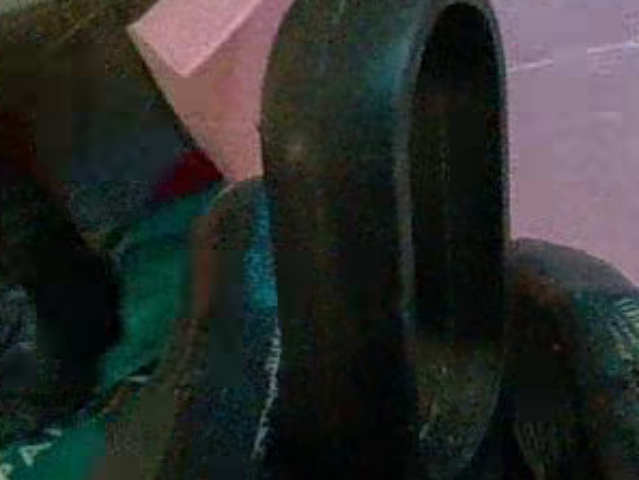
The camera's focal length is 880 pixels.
1. how far away is the surface at (x=467, y=440) from the camera in this shot
No need to be exact. Spell it out.
Seven centimetres
2. What is the depth value of the surface at (x=450, y=459)? No need to be exact. Spell it out.
Seven centimetres
3. How far does the camera sit from the surface at (x=551, y=270)? No need to be exact. Spell it out.
Seven centimetres
4. Which one is farther, camera-wise: the surface at (x=293, y=455) or the surface at (x=20, y=321)?
The surface at (x=20, y=321)
5. Say whether the surface at (x=592, y=214) sits closer to the lens than the surface at (x=72, y=113) does.
Yes
